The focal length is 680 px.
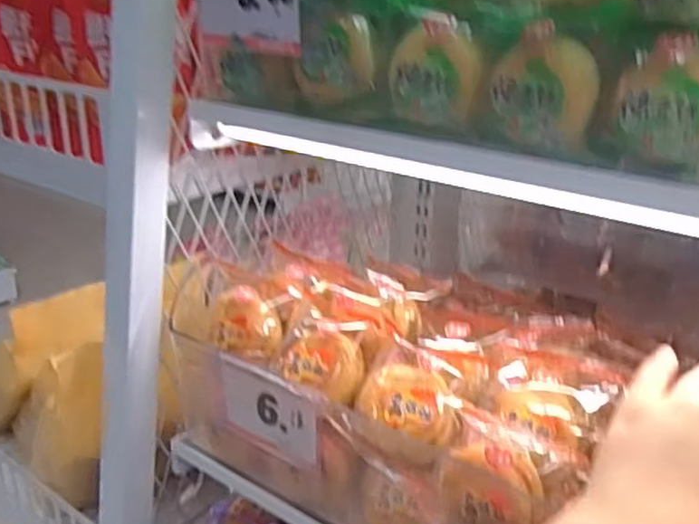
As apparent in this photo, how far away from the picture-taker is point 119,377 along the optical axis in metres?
0.51

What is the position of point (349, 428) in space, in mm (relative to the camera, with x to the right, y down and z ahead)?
(0, 100, 408)

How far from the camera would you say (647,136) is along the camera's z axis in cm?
29.8

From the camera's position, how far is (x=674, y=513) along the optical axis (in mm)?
233

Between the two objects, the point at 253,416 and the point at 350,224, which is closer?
the point at 253,416

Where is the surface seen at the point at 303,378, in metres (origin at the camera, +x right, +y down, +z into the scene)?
(-0.029, 0.073, 0.429)

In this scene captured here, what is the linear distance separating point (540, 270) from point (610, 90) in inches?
20.91

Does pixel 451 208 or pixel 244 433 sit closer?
pixel 244 433

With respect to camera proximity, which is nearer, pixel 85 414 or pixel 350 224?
pixel 85 414

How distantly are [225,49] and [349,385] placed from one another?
0.22 meters

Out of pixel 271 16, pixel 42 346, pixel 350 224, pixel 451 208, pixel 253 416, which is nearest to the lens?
pixel 271 16

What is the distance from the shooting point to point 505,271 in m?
0.85

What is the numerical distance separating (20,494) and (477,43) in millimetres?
578

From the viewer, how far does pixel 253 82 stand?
1.389 ft

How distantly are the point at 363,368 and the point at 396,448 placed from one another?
58 mm

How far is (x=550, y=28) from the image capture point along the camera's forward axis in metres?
0.31

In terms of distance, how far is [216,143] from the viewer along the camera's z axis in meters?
0.48

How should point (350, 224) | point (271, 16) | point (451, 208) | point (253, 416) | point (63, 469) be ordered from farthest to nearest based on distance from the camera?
point (350, 224) > point (451, 208) > point (63, 469) > point (253, 416) > point (271, 16)

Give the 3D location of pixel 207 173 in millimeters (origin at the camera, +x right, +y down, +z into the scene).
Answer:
(-112, -70, 547)

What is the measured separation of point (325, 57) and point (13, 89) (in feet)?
1.01

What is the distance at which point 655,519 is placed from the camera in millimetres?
232

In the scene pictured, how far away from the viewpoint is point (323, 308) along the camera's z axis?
0.47m

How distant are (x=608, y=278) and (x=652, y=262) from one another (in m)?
0.05
